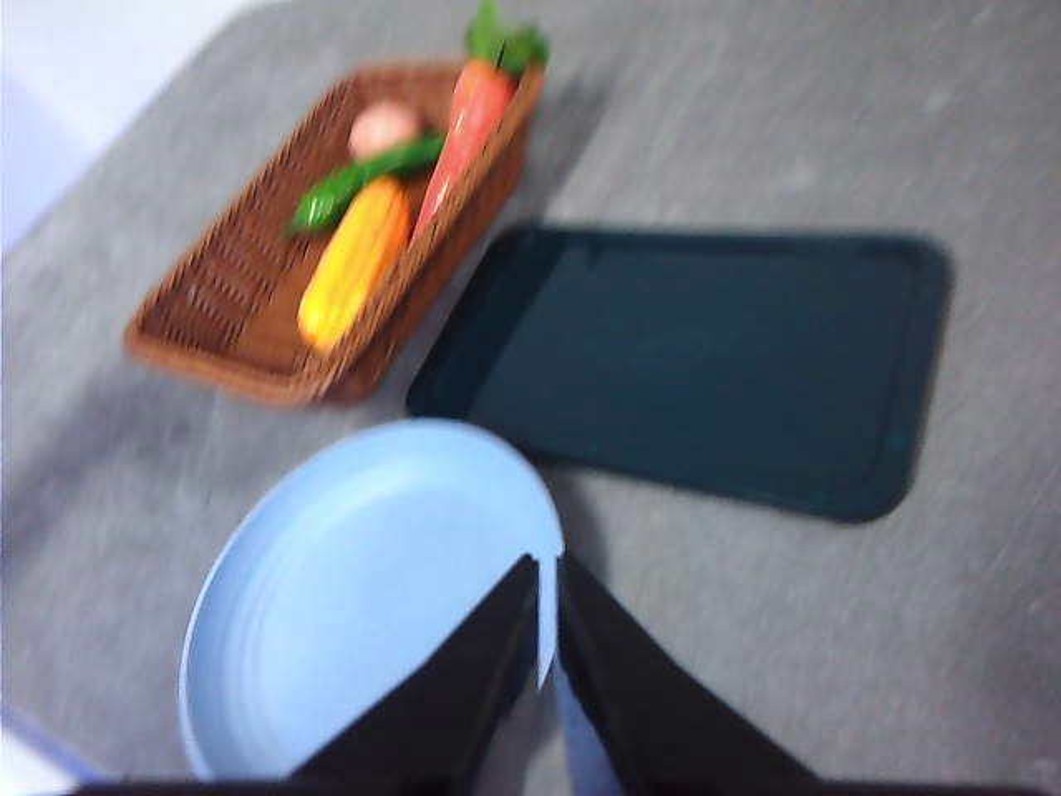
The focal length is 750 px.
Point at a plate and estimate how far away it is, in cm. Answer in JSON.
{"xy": [373, 548], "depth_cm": 39.4}
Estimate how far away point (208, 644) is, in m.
0.369
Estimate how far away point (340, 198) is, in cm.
52.3
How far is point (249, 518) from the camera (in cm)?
39.5
